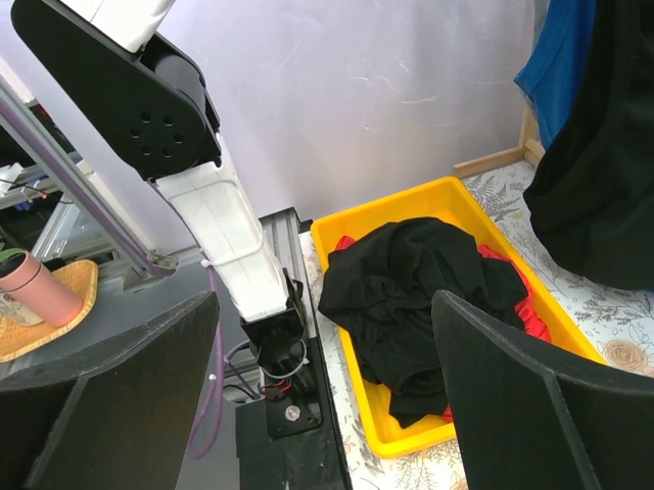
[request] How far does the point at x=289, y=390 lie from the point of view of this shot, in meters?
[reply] Estimated at 0.514 m.
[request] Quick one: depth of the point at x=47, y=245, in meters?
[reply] The camera is 0.877 m from the point at x=47, y=245.
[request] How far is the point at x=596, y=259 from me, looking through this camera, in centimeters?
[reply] The depth is 44.8 cm.
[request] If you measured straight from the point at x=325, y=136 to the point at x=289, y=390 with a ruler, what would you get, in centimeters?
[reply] Close to 41.7 cm.
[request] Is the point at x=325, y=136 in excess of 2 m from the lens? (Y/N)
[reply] N.
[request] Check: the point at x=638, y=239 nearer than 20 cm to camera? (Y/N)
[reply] N.
